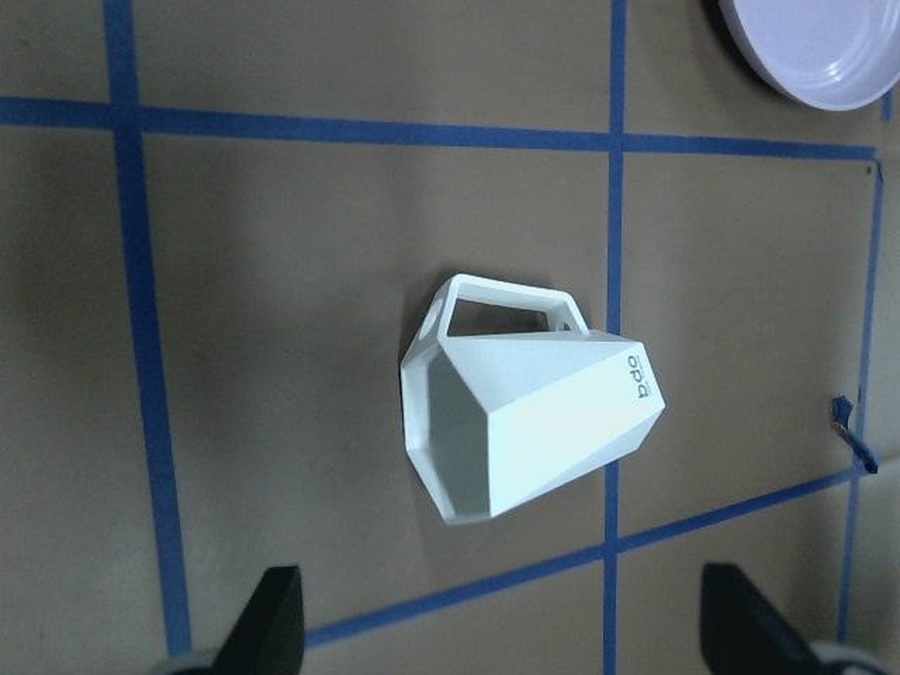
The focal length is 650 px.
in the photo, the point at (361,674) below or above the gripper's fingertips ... below
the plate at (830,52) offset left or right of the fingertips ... right: 23 cm
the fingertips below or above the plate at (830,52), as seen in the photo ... below
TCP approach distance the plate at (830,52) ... 28 cm
